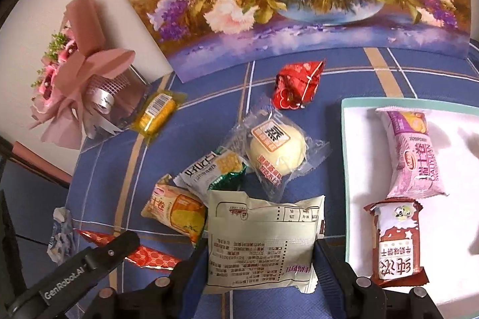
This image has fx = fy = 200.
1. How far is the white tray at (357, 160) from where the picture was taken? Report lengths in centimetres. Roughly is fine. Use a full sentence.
Seen from the camera, the white tray at (357, 160) lies at a depth of 19 centimetres.
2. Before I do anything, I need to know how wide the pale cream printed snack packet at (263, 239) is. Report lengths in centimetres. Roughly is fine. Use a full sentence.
The pale cream printed snack packet at (263, 239) is roughly 6 centimetres across.
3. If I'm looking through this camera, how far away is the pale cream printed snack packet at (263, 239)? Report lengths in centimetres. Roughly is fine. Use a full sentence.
The range from the camera to the pale cream printed snack packet at (263, 239) is 10 centimetres.
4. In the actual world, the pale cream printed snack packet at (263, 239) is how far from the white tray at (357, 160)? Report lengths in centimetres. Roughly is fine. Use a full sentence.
As the crow flies, the pale cream printed snack packet at (263, 239) to the white tray at (357, 160) is 14 centimetres.
